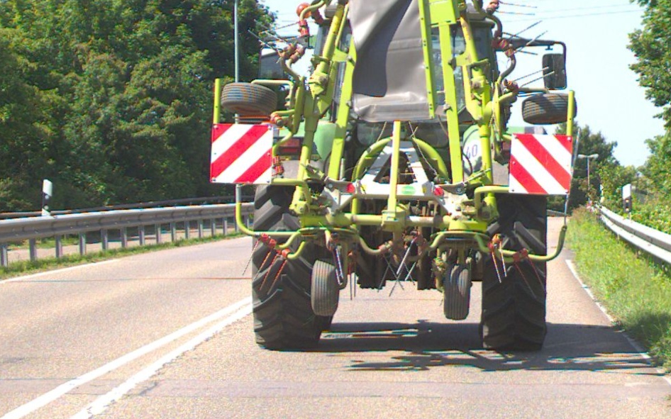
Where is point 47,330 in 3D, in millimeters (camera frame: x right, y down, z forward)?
(-2452, 1024, 20824)

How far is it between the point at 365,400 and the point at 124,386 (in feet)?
5.60

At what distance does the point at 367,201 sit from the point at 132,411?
3.78 metres

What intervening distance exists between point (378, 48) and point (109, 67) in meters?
55.5

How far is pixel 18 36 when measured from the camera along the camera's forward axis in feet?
215

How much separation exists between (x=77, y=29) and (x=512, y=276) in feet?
199

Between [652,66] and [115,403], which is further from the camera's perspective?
[652,66]

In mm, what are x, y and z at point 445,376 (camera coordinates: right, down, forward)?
(749, 1133, 16644)

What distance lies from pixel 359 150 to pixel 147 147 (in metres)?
56.8

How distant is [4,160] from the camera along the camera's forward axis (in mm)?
70371

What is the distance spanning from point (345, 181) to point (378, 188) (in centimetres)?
24

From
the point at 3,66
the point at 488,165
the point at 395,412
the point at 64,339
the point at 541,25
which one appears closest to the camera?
the point at 395,412

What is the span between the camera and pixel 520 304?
60.2 feet

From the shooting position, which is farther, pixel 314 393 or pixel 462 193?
pixel 462 193

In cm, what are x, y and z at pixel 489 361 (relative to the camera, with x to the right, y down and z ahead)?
(115, 113, 1815)

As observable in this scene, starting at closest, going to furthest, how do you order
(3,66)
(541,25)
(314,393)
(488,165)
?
(314,393) → (541,25) → (488,165) → (3,66)

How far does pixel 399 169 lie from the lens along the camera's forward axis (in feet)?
57.2

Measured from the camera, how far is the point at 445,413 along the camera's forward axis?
14.3 meters

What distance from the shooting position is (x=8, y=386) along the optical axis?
1573 centimetres

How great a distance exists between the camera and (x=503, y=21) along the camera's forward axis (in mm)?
18887

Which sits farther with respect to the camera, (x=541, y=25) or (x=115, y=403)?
(x=541, y=25)

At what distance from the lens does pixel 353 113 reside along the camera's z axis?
18.8 metres

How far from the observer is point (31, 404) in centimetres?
1466
